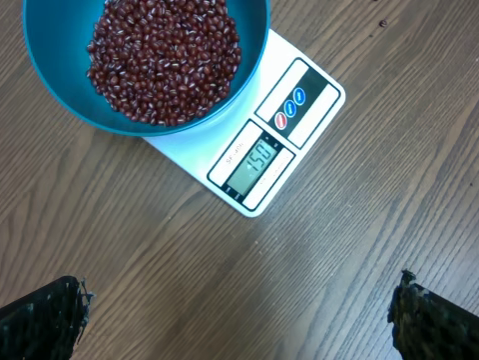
Query: closest to fingertips? the blue bowl at (59, 20) / the display at (258, 158)
Result: display
